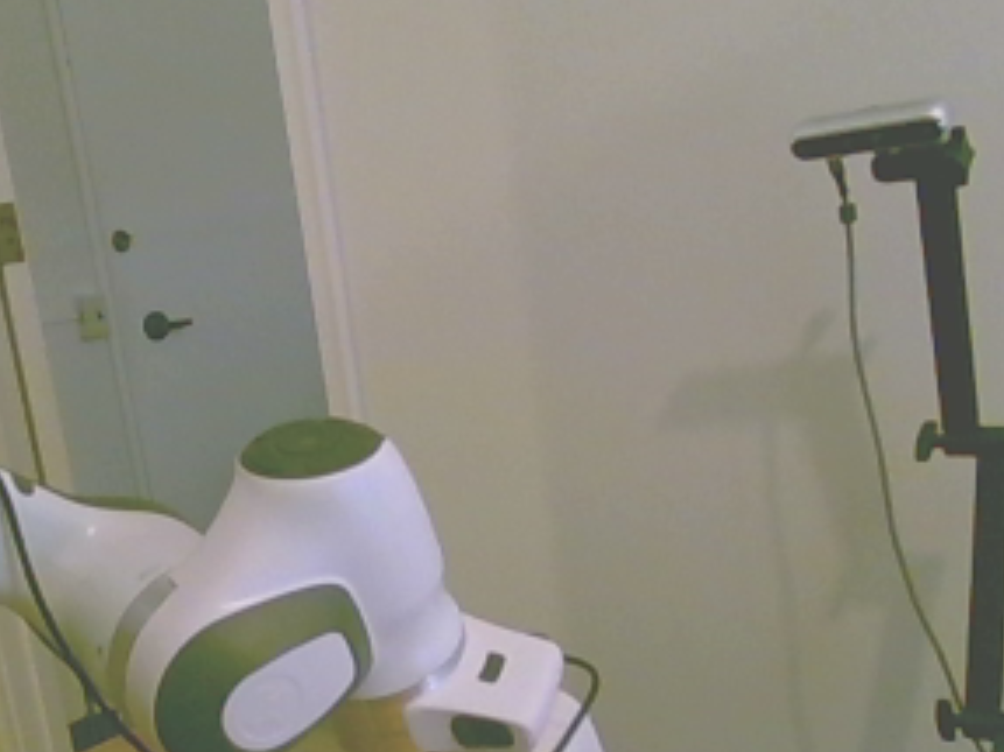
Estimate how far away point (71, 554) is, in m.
0.692
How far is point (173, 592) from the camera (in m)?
0.640
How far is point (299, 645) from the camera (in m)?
0.629
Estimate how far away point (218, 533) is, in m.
0.647
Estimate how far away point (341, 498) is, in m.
0.641
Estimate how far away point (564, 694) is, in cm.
74.1
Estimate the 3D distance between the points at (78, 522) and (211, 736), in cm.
14.2
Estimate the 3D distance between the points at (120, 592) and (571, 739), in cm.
24.3
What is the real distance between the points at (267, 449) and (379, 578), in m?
0.081
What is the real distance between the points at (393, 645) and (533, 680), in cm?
7.9
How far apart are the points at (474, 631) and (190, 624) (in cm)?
17.7
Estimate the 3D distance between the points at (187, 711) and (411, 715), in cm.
13.2
